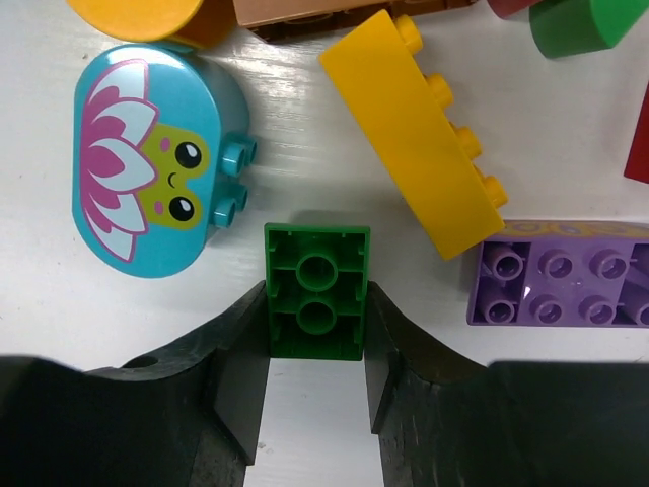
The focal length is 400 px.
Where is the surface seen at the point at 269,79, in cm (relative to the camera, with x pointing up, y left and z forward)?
(5.0, 2.0, 12.4)

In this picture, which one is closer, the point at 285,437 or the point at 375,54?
the point at 375,54

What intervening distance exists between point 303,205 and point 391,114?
5.1cm

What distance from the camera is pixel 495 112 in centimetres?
12.5

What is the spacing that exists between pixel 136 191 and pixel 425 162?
0.08 meters

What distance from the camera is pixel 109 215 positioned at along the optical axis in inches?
4.28

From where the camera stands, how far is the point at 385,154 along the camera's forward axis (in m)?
0.10

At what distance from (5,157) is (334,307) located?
0.406 feet

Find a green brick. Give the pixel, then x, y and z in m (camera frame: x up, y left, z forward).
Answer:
(316, 292), at (-0.018, 0.006, 0.135)

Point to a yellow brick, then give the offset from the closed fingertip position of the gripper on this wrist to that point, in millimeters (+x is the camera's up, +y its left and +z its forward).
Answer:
[417, 132], offset (46, -27, -50)

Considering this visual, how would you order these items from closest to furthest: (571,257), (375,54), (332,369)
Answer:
(375,54) → (571,257) → (332,369)

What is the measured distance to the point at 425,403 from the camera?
0.05m

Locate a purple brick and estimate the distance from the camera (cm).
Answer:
(558, 288), 12.6 cm

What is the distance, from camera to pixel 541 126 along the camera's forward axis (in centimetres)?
12.6

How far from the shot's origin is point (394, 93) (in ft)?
0.31

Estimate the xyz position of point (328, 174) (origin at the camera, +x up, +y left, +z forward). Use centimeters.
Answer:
(2.2, 0.2, 13.4)

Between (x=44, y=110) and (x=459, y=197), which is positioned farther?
(x=44, y=110)

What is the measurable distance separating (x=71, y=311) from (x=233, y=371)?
0.353 feet

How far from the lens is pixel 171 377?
0.201 ft

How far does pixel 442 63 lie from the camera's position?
12.1cm
